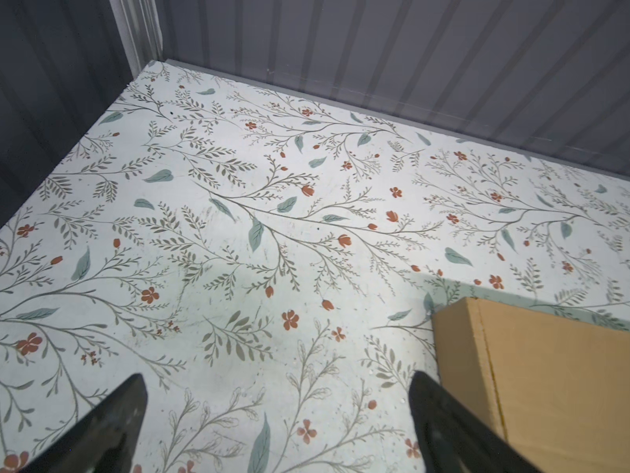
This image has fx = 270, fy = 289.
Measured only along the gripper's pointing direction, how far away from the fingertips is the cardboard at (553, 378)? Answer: 2.6 inches
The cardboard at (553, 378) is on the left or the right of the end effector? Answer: Right
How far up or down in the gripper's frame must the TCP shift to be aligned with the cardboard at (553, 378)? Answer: Down: 3.3 inches
